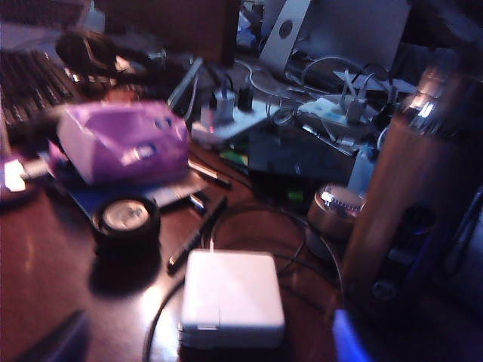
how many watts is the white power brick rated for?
can't tell from the photo
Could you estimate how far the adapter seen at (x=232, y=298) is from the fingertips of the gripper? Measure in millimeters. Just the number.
189
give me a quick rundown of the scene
It's a cluttered, dimly lit dark desk with a white charger up front, a purple package on the left and a tall cylindrical object on the right. Pens and cables are scattered around, with a keyboard at the left edge. More cables and plugs are piled up toward the back, near what look like monitors.
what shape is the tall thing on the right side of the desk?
It's roughly a cylinder, standing upright.
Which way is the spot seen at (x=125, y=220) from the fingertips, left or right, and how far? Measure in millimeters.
left by 112
